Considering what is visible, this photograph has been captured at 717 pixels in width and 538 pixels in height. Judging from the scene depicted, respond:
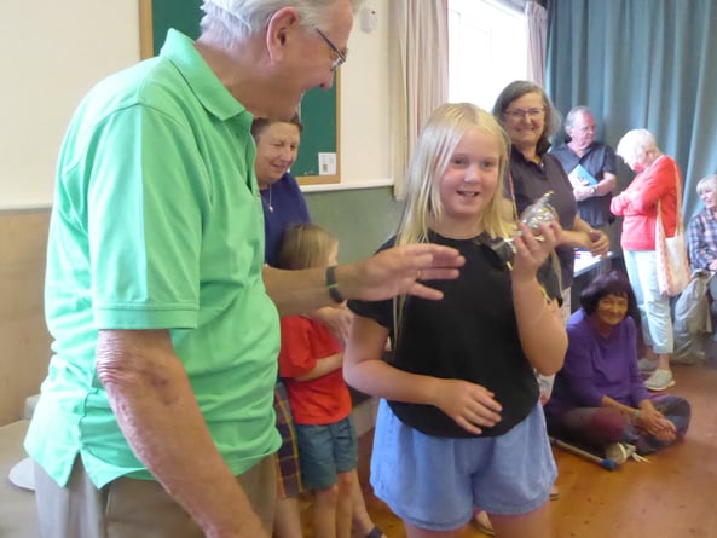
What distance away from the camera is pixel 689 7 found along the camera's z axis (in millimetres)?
4864

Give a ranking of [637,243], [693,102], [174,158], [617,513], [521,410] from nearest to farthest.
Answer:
[174,158] → [521,410] → [617,513] → [637,243] → [693,102]

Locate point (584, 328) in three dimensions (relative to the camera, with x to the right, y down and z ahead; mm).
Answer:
(1020, 267, 3072)

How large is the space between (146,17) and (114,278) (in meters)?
1.59

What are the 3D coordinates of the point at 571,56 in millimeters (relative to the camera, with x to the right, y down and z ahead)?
(1658, -1659, 5304)

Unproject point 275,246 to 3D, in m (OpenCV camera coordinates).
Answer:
(-0.24, -0.07, 1.93)

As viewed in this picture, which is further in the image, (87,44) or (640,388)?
(640,388)

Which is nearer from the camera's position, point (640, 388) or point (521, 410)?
point (521, 410)

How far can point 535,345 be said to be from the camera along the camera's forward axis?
1.26 m

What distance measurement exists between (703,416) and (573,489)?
120 cm

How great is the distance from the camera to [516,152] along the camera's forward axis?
2.44 metres

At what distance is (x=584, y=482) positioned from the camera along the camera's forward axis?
274cm

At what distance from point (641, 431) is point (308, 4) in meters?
2.78

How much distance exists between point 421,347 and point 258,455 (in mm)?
491

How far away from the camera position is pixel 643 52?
197 inches

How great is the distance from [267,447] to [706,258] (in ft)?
14.1

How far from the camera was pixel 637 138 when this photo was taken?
168 inches

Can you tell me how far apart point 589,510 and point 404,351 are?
1.60 m

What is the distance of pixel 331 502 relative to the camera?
2013 millimetres

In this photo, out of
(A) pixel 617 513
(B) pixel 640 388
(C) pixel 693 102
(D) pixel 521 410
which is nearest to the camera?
(D) pixel 521 410

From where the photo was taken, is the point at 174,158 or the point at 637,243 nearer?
the point at 174,158

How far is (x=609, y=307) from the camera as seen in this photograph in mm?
3050

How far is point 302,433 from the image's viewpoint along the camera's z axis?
1936 mm
